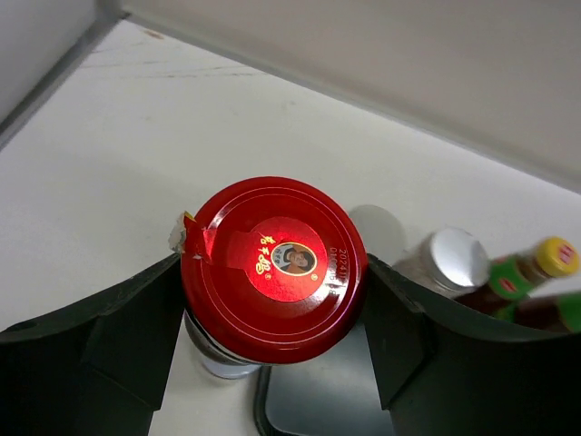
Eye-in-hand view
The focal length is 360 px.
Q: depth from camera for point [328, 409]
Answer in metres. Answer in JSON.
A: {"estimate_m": 0.363}
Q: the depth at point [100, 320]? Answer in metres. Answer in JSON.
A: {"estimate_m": 0.081}
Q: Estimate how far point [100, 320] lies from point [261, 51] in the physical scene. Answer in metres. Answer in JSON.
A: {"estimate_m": 0.602}
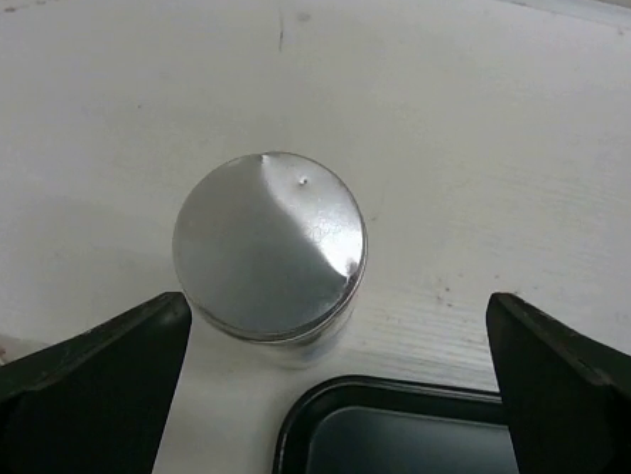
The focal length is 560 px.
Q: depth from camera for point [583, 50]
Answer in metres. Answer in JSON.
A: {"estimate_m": 0.358}
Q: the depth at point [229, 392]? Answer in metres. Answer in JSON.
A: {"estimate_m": 0.299}
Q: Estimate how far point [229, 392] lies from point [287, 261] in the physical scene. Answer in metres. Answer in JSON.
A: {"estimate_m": 0.158}
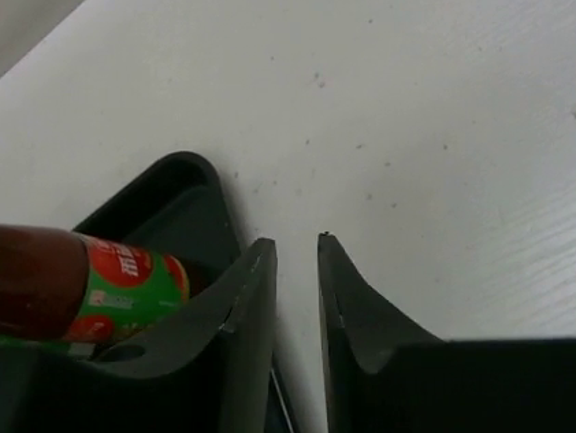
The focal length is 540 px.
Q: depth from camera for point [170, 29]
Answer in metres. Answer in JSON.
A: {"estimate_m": 0.414}
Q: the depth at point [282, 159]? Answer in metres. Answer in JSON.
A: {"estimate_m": 0.317}
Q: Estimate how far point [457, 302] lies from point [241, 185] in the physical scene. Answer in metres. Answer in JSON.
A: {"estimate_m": 0.149}
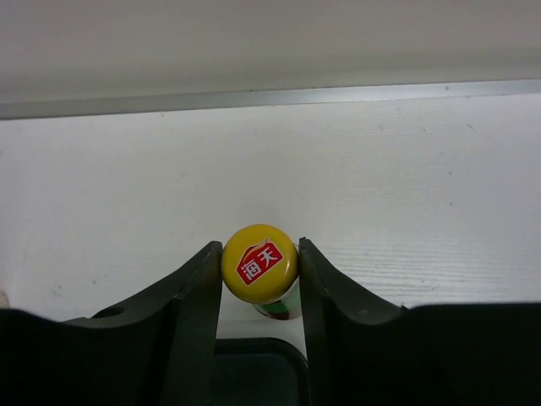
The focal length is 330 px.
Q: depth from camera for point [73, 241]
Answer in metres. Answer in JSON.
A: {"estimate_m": 0.360}
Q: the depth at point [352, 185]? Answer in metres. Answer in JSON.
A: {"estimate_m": 0.338}
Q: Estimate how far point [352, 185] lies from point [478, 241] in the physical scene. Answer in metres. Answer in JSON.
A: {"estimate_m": 0.126}
